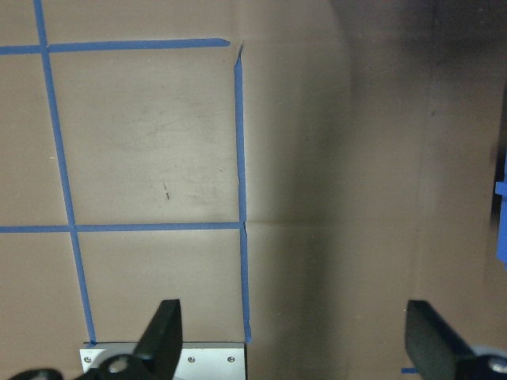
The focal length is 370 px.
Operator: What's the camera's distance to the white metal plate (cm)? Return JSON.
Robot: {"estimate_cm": 55.6}
